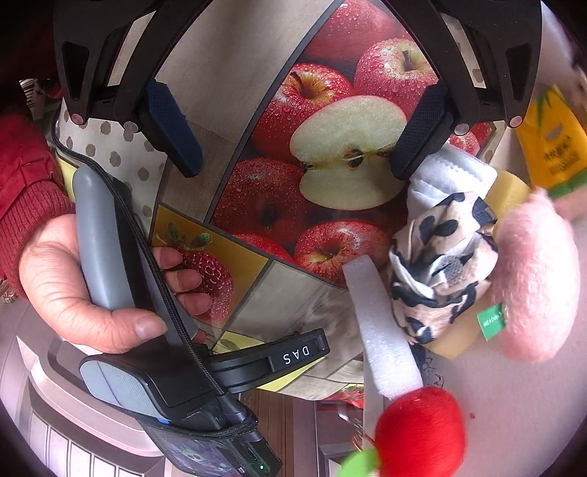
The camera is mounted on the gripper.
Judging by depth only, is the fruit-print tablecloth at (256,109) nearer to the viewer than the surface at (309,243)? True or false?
true
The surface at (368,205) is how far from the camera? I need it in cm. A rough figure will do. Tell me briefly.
I'd say 12cm.
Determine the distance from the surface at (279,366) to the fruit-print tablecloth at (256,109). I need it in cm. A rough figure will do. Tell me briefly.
approx 14cm
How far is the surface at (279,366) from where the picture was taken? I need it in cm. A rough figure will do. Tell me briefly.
Close to 11cm.
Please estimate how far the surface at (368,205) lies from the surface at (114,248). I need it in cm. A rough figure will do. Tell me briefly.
Somewhere around 14cm.
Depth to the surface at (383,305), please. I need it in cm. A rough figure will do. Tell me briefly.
About 11cm.
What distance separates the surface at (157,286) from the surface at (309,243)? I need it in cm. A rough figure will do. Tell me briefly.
Around 9cm.
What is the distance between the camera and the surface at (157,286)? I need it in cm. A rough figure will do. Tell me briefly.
That's 10cm.
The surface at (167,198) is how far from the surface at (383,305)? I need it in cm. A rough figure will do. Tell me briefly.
roughly 14cm
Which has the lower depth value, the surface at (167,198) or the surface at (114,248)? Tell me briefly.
The nearer one is the surface at (114,248).
